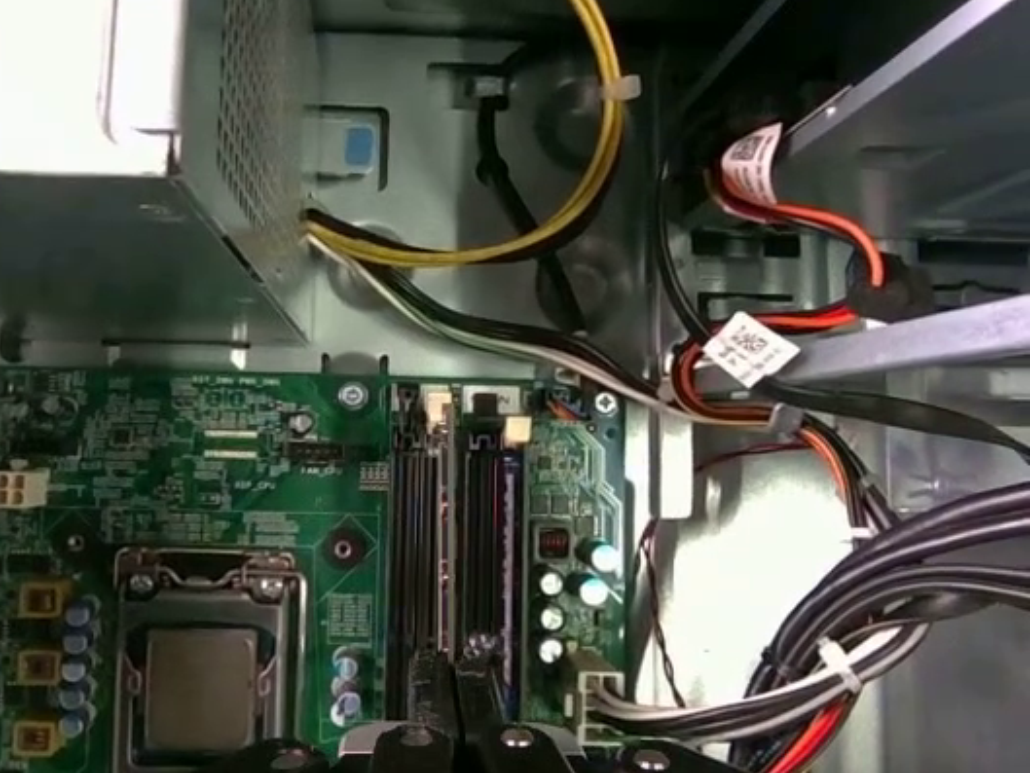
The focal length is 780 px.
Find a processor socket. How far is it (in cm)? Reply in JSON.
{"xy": [203, 684], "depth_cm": 20.9}
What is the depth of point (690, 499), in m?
0.227
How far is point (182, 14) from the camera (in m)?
0.083
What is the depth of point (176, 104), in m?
0.082
